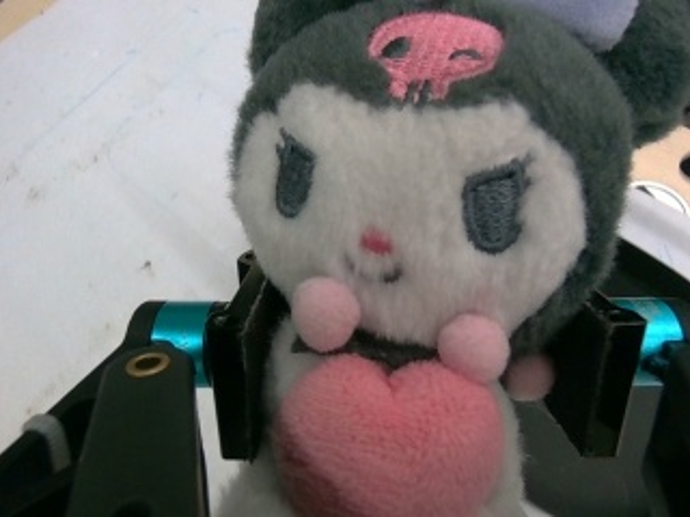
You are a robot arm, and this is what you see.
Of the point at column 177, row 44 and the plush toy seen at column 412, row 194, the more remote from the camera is the point at column 177, row 44.
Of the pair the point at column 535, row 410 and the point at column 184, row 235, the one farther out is the point at column 184, row 235.
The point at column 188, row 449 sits 5.2 cm from the camera.
